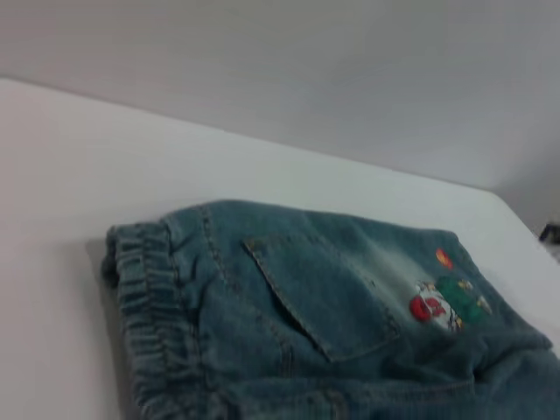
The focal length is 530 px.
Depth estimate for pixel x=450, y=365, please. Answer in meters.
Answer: 0.423m
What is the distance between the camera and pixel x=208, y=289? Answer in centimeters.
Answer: 36.2cm
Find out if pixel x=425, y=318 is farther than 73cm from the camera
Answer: No
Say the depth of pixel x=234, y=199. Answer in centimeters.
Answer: 45.0cm
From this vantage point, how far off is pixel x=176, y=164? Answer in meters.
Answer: 0.456m
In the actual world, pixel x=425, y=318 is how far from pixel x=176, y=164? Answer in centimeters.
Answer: 27.8cm
